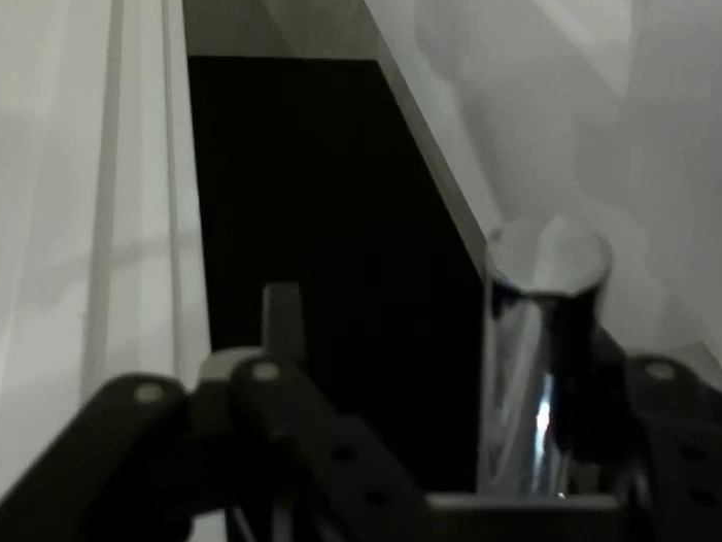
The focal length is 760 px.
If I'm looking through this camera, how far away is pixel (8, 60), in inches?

16.7in.

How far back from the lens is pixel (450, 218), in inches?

36.5in.

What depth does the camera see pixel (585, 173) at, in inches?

9.9in.

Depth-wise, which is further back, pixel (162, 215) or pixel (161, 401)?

Pixel (162, 215).

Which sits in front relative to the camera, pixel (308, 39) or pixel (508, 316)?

Pixel (508, 316).

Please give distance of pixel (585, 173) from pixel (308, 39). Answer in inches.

39.0in.

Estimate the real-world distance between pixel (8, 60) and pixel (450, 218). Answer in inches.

23.5in.

